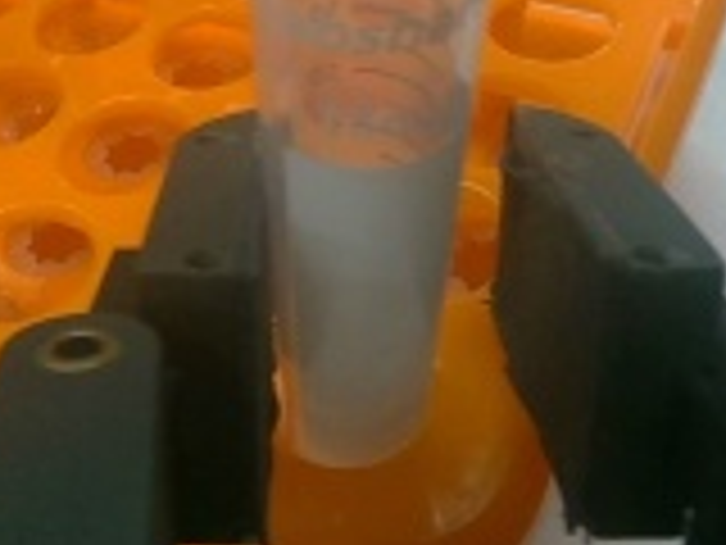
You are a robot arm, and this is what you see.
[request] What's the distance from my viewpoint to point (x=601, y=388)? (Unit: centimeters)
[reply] 7.8 centimeters, roughly.
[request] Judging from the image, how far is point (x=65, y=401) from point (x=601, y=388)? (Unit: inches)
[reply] Around 1.6 inches.
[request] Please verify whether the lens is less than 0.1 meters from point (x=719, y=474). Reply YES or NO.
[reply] YES.
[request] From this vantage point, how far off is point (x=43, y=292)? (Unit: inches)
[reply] 4.9 inches.
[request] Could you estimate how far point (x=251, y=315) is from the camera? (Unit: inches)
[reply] The depth is 2.9 inches.
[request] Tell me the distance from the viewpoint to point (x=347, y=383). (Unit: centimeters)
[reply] 8.3 centimeters from the camera.
